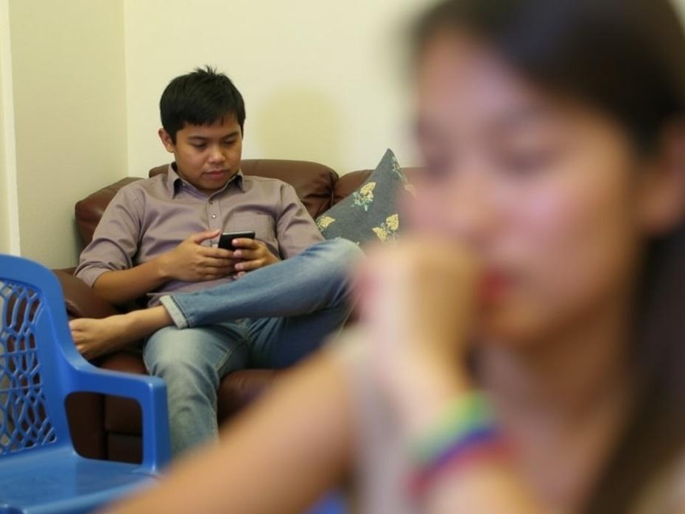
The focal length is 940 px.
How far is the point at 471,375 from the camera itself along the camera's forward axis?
693mm

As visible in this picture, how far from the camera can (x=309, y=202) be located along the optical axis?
3.02 metres

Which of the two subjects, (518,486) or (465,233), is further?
(465,233)

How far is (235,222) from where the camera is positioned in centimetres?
276

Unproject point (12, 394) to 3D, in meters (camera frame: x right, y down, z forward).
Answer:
(-0.71, 0.30, 2.06)

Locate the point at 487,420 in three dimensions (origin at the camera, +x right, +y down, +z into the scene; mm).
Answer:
(77, 87, 496)

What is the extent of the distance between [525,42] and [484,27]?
3cm

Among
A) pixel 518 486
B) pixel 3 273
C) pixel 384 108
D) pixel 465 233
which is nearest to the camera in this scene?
pixel 518 486

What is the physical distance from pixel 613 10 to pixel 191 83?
7.47ft

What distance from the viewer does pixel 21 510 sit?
161 cm

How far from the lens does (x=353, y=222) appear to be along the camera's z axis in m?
2.83

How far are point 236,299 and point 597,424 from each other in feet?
5.69

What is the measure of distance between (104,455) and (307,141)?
135 cm

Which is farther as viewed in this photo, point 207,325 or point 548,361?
point 207,325

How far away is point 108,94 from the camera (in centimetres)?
333

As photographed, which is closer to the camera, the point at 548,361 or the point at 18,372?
the point at 548,361

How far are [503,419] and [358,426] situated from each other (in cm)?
11

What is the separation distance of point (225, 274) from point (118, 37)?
126 cm

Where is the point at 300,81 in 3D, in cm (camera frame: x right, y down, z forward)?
(-14, -60, 326)

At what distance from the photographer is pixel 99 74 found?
3260 millimetres

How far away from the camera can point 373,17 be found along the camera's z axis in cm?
317

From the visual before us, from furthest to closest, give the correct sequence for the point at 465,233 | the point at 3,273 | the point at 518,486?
the point at 3,273, the point at 465,233, the point at 518,486

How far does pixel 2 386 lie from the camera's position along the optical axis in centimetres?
210
